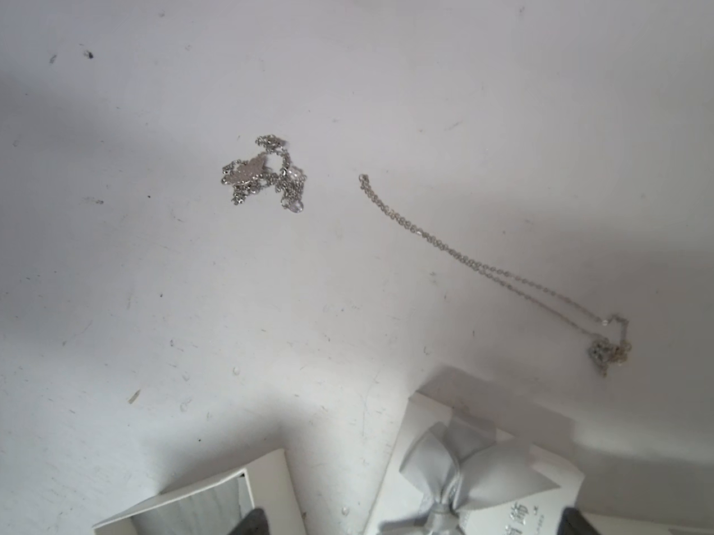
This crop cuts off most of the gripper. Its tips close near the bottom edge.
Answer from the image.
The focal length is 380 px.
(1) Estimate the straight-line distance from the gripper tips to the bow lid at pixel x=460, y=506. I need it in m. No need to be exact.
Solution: 0.06 m
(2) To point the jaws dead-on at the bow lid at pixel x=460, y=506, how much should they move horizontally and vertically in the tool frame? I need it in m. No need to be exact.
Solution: right: 0.02 m, down: 0.04 m
